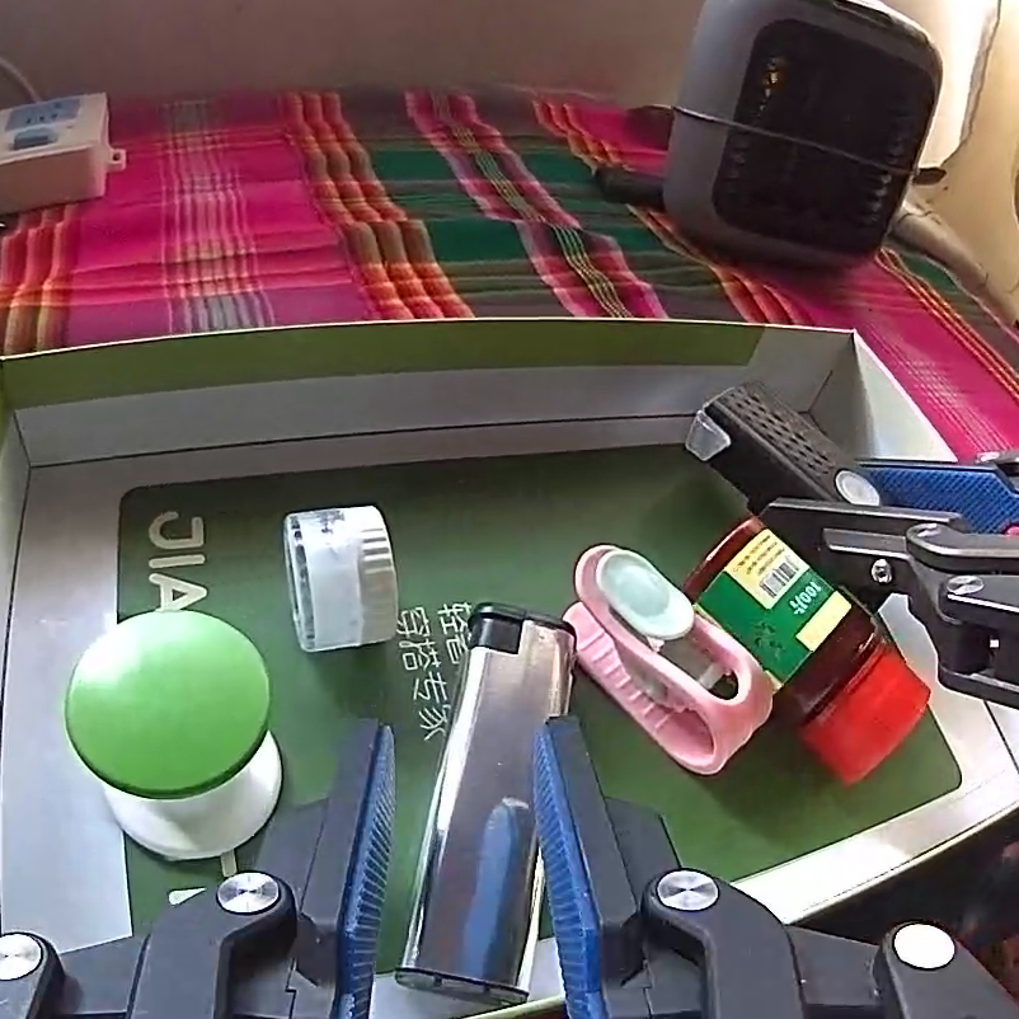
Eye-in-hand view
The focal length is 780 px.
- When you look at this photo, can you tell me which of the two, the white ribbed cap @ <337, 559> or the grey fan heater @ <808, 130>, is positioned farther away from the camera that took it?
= grey fan heater
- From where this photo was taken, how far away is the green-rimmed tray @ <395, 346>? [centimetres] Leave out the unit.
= 18.2
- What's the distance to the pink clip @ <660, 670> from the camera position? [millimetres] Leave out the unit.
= 143
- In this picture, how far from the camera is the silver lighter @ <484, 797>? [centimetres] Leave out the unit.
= 12.7
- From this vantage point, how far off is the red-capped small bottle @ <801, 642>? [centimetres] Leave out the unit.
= 14.6
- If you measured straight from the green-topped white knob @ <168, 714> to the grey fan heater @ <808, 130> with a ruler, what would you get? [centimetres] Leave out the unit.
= 31.5
